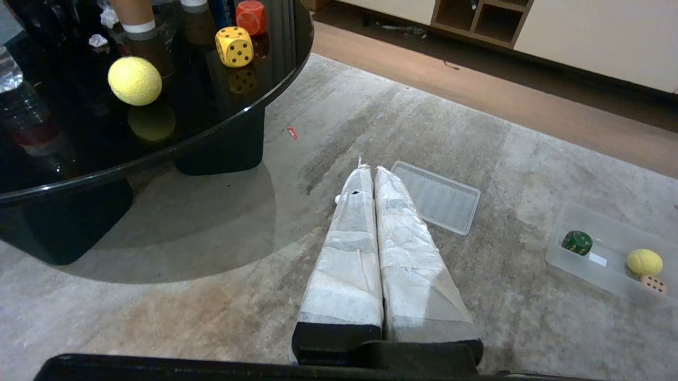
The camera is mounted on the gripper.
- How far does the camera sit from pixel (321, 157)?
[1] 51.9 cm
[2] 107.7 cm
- 2
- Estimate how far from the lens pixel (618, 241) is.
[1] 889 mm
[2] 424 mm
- 1
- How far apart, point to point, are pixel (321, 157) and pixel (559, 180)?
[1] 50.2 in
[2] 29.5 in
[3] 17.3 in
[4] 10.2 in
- 2
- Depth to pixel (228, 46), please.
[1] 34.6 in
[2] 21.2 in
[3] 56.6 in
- 2
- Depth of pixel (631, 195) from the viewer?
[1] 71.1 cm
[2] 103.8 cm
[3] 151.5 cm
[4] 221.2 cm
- 2
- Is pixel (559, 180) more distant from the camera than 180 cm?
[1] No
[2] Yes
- 1
